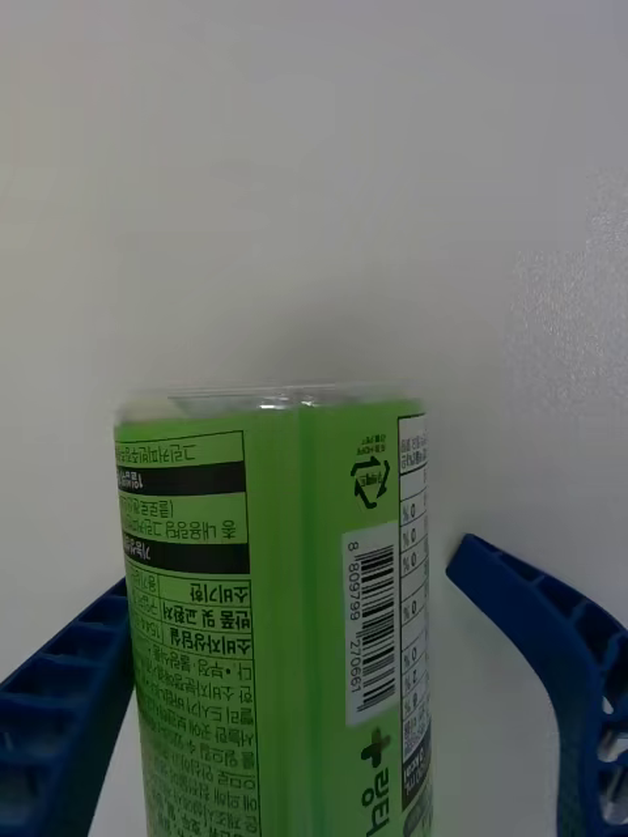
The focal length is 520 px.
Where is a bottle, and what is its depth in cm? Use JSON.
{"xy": [268, 616], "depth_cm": 8.1}
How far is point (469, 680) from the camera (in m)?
0.13
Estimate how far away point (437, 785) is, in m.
0.14
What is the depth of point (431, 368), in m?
0.13
